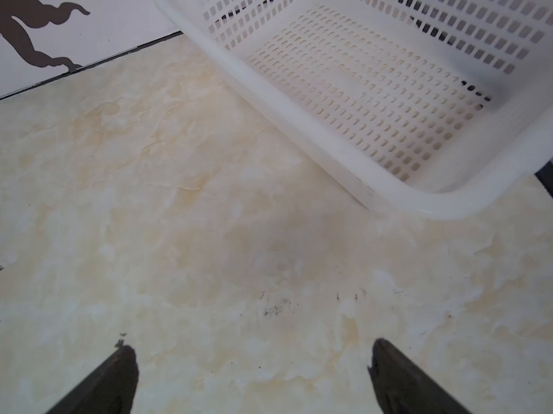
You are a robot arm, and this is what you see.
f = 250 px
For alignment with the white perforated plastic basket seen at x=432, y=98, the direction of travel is right.
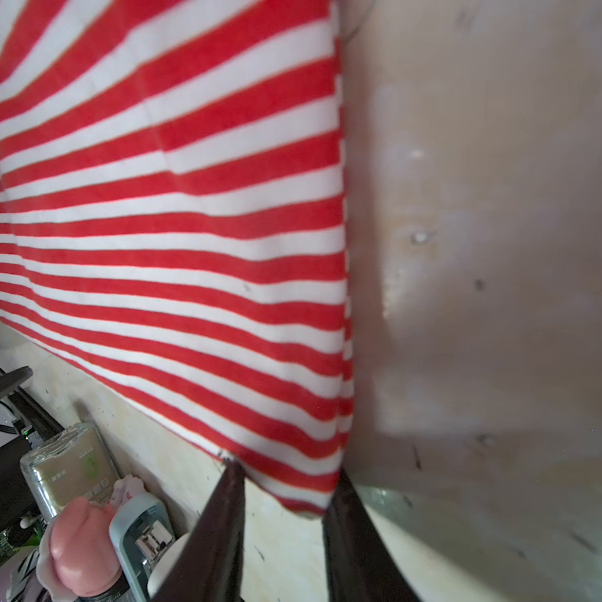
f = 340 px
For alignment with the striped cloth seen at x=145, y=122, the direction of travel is left.
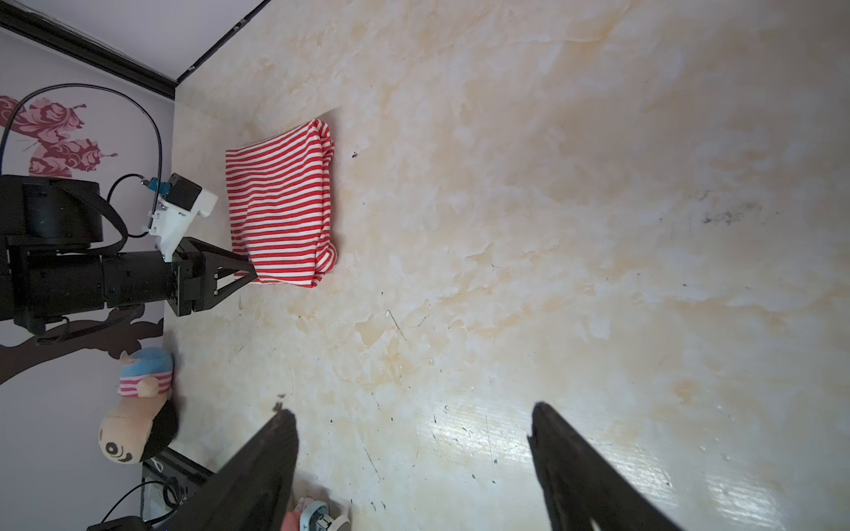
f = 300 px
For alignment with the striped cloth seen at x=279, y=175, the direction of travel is left.
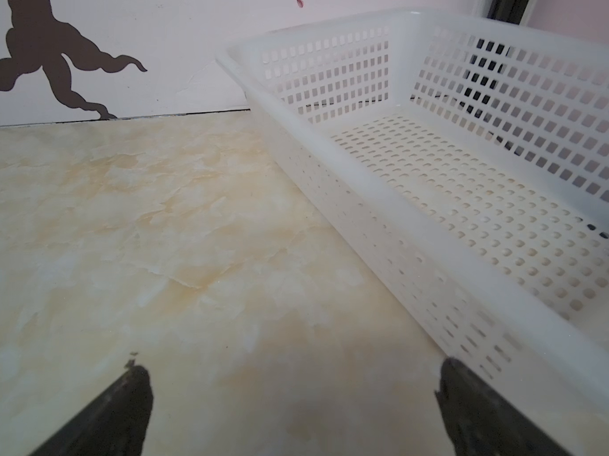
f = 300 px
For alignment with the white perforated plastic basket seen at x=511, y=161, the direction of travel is right.
